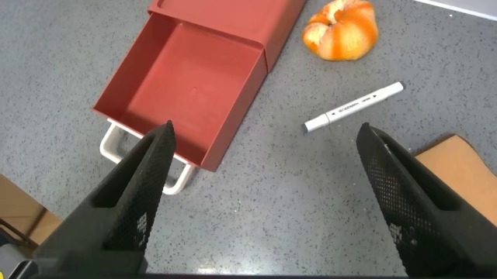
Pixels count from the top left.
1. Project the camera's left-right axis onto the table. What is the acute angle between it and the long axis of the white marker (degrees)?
22°
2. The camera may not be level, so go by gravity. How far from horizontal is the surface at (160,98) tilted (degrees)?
3°
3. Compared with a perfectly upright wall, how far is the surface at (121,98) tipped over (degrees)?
1°
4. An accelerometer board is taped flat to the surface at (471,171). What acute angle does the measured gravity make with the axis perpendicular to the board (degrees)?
0°
